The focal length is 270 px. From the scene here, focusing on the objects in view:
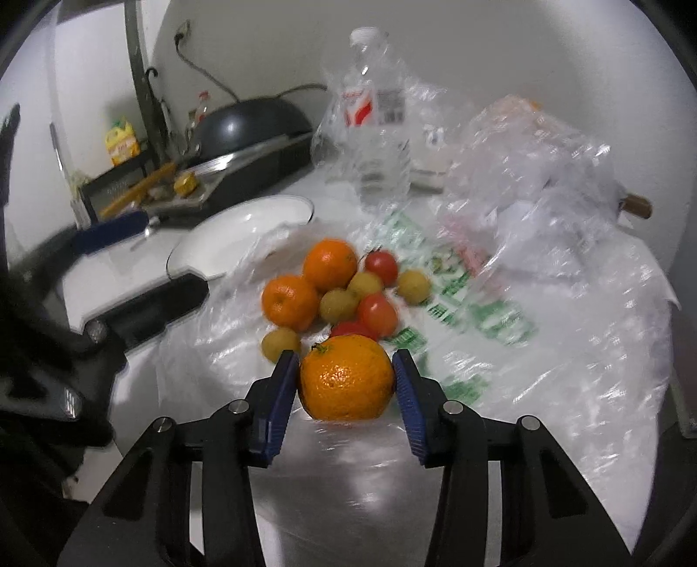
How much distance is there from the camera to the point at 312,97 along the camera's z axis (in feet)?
1.850

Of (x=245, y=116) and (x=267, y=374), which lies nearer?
(x=267, y=374)

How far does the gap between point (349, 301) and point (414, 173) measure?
9.35 inches

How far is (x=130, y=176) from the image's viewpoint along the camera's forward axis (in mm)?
876

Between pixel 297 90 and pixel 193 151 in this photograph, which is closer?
pixel 193 151

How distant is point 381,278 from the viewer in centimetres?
20.1

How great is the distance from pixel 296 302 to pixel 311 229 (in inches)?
2.95

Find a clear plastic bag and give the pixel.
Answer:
[479, 349]

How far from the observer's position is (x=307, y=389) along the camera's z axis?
98mm

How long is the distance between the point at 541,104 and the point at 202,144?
69.0 cm

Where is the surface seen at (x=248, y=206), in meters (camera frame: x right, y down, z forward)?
(-0.130, -0.106, 0.337)

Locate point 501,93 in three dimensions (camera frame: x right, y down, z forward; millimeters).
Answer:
(319, -389, 371)

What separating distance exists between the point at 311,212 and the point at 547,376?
24.9 cm

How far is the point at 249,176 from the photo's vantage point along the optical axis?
398 mm

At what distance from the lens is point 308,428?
0.131 m

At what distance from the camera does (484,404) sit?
119 mm

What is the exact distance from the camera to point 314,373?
100 mm

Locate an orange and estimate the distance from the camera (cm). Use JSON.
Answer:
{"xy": [347, 377], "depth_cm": 9.6}

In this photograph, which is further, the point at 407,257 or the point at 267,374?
the point at 407,257
